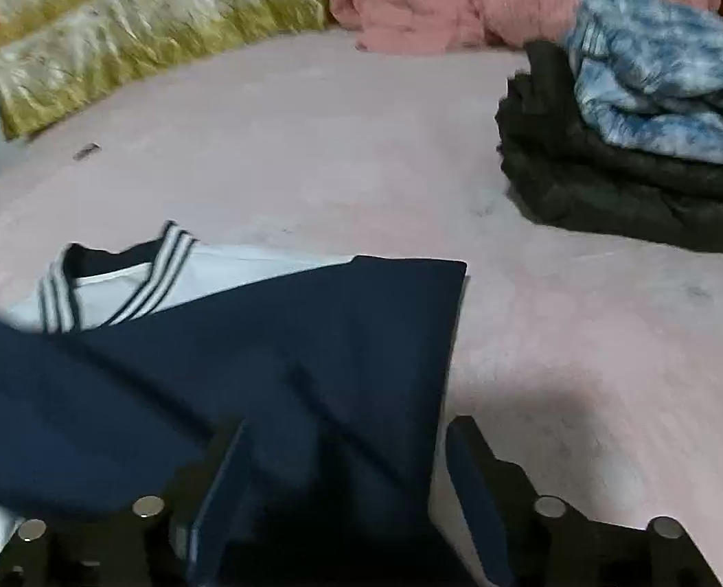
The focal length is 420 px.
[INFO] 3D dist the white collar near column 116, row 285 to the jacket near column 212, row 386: 18 cm.
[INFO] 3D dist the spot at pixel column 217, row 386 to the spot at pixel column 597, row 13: 42 cm.
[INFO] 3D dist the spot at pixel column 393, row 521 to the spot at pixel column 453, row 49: 83 cm.
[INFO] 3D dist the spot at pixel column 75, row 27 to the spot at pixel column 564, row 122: 140 cm.
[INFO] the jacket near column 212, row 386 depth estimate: 22 cm.
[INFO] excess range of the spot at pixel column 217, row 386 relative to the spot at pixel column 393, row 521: 5 cm.
